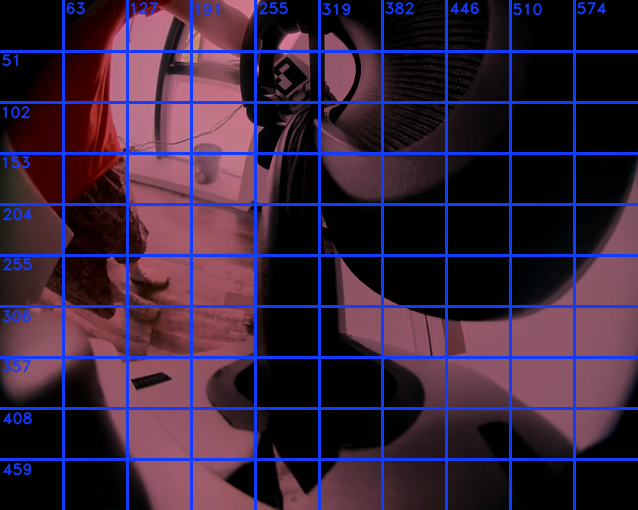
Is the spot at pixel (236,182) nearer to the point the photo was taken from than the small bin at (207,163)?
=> no
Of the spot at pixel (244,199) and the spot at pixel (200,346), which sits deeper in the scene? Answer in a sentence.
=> I'd go with the spot at pixel (244,199).
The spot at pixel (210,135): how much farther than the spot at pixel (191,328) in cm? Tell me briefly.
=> 28.3cm, approximately.
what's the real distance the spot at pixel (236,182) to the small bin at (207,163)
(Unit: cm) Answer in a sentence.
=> I'd say 32.6cm.
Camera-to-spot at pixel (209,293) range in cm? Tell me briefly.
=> 80.1cm or so.
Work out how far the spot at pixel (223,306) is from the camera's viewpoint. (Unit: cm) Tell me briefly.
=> 81.1cm, roughly.
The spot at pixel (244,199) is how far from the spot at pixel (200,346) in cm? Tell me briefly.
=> About 110.4cm apart.
